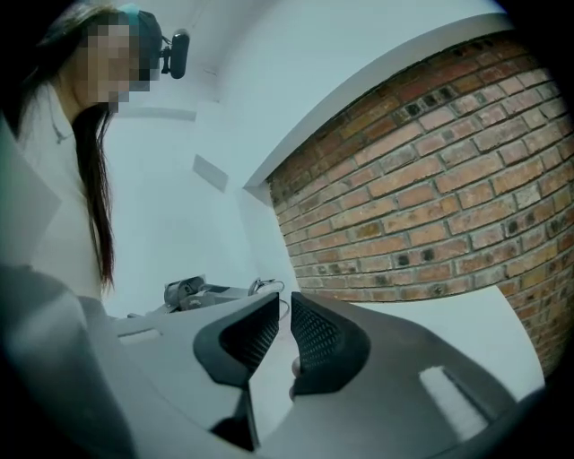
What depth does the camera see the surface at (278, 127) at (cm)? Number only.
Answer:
42.9
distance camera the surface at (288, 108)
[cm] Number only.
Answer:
38.3
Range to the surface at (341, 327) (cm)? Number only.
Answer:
5.6
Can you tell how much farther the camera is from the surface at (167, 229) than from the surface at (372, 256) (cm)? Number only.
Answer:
9.9
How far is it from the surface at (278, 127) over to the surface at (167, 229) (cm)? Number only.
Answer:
65.5
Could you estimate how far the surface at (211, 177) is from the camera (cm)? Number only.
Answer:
67.9
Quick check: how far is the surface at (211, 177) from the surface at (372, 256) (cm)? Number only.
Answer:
85.7
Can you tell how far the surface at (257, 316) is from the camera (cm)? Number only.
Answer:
7.6
